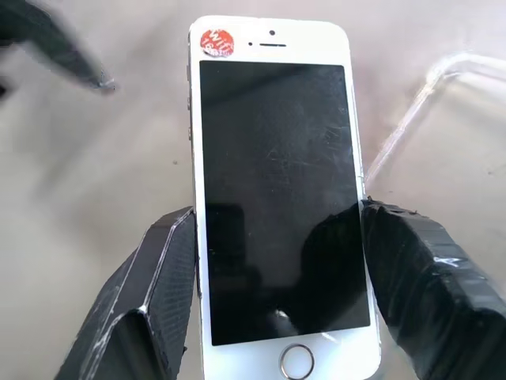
Could you tell me the width of the round red sticker? Answer: About 1.1 cm
